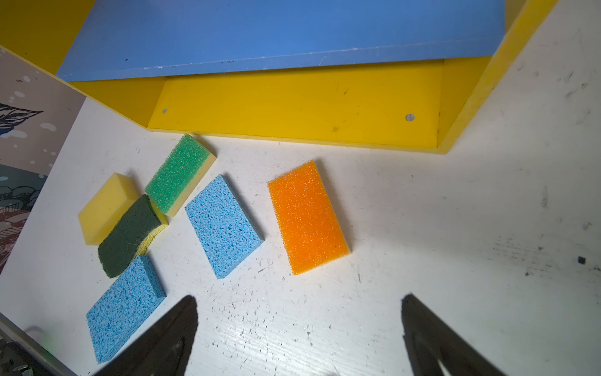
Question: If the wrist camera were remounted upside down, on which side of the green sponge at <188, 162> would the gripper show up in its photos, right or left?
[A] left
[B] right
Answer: A

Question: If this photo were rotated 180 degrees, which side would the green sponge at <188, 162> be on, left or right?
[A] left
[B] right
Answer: B

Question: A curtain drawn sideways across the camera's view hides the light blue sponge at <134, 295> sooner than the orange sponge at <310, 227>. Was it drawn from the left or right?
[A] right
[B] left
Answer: B

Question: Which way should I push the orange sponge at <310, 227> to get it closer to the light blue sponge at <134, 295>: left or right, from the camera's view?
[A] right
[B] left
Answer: B

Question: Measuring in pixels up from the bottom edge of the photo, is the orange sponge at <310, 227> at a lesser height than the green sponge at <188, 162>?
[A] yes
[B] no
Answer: A

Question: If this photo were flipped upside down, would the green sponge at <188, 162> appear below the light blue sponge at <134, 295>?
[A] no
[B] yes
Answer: B

